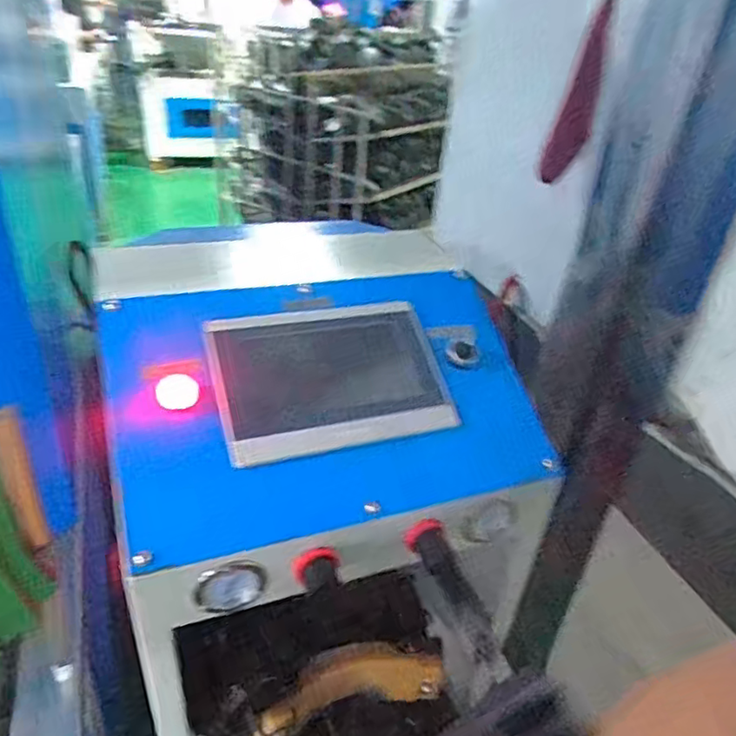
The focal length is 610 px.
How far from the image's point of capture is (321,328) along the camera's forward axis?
0.576 m

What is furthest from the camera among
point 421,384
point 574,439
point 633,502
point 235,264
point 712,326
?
point 235,264

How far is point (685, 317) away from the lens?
1.048 metres

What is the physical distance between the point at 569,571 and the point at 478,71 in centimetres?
115.6

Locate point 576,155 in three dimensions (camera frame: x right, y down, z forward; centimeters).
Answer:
(40.0, -40.8, 116.7)

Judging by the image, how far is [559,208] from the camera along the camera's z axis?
124.9 centimetres

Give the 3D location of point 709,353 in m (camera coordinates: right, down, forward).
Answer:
(0.595, -0.026, 1.056)

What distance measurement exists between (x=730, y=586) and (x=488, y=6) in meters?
1.234

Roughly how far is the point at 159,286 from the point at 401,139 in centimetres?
112.4

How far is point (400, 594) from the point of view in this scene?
0.724 m

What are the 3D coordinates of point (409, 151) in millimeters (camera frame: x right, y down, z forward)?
(147, -758, 2138)

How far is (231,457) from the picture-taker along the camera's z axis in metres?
0.492

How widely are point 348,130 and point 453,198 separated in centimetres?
59.3

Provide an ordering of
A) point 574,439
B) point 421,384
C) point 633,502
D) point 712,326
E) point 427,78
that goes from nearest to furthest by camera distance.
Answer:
point 421,384 → point 712,326 → point 633,502 → point 574,439 → point 427,78

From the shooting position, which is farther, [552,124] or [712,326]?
[552,124]

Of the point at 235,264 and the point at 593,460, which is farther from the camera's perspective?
the point at 235,264

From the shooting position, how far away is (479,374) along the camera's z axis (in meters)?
0.577

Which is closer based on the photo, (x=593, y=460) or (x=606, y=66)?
(x=606, y=66)

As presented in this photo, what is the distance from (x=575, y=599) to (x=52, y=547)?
3.445 feet

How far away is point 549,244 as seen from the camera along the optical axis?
1298 mm

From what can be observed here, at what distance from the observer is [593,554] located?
4.186 ft

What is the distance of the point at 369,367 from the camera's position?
0.570 meters

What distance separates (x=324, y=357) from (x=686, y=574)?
0.836 metres
